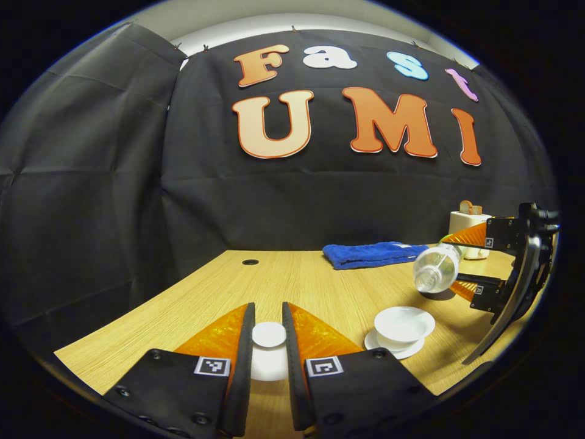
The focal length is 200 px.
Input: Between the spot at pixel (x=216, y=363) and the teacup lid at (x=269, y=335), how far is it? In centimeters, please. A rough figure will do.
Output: About 4 cm
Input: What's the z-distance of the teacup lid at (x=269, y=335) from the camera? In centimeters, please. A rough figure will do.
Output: About 10 cm
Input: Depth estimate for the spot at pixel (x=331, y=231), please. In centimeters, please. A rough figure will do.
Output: About 73 cm
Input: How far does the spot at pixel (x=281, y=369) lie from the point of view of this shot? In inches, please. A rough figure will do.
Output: About 3 in
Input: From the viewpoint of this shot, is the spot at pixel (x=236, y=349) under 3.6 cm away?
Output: No
